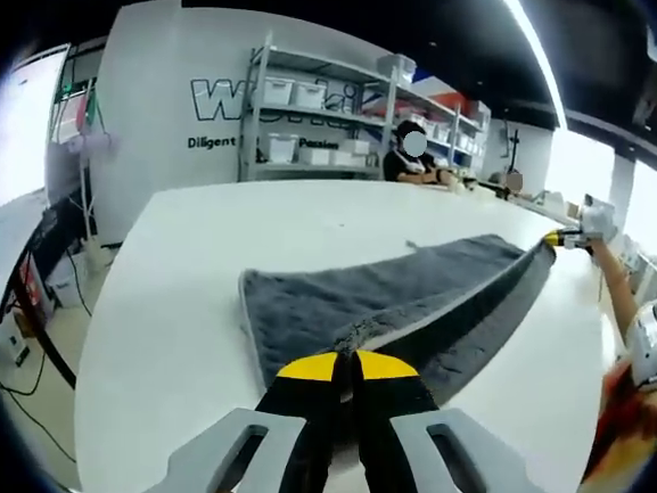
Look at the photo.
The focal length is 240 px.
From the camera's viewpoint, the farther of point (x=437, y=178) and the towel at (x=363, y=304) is point (x=437, y=178).
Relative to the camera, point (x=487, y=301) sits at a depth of 24 cm.
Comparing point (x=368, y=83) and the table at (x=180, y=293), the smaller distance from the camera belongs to the table at (x=180, y=293).
